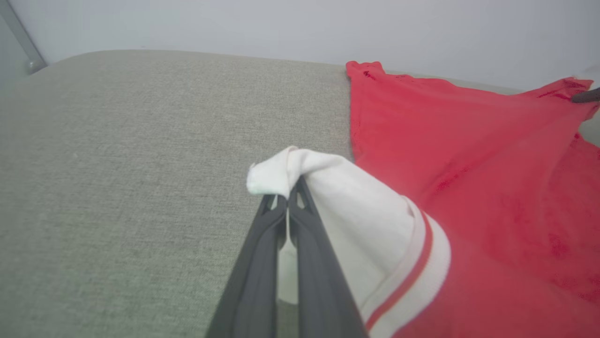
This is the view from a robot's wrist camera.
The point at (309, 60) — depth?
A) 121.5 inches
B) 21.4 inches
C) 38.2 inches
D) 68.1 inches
B
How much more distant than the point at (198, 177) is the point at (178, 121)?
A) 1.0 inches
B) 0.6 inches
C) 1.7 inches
C
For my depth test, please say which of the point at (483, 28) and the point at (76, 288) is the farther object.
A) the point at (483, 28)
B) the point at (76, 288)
A
